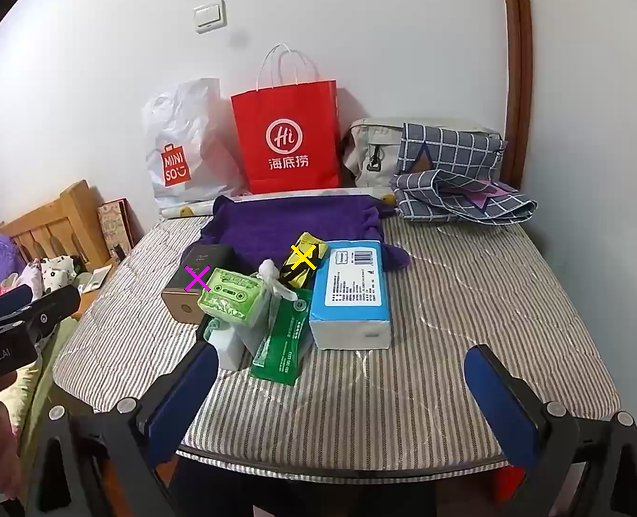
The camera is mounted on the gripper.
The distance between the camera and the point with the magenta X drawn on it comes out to 38.6 cm.
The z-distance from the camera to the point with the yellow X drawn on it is 41.0 cm.
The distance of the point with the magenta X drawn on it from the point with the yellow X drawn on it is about 15.5 cm.
